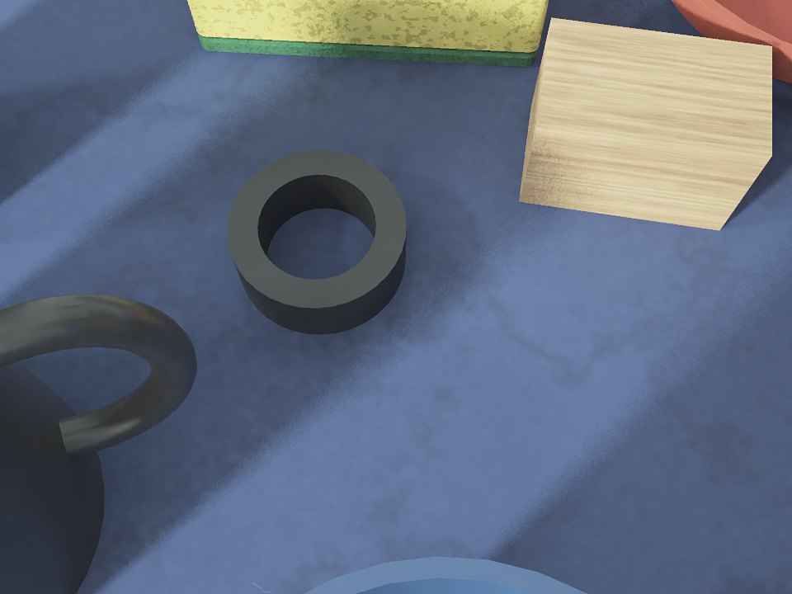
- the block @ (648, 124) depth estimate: 22.9 cm
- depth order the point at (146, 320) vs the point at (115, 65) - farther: the point at (115, 65)
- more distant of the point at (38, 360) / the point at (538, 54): the point at (538, 54)
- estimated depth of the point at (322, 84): 28.4 cm
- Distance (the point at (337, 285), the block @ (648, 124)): 9.0 cm
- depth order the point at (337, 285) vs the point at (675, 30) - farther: the point at (675, 30)
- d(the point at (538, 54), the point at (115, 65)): 13.6 cm
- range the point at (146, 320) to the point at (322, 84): 13.6 cm
